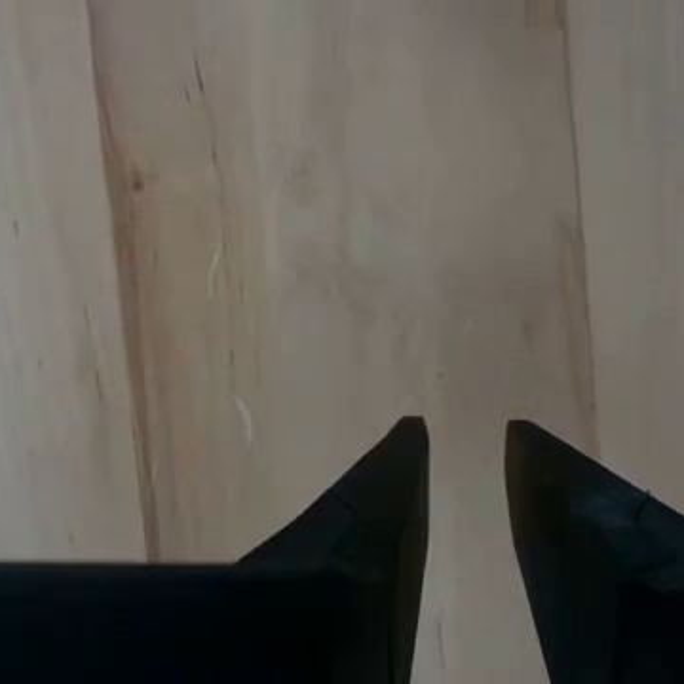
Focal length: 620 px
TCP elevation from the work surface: 71 mm
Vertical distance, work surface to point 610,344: 0 mm
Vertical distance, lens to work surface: 179 mm
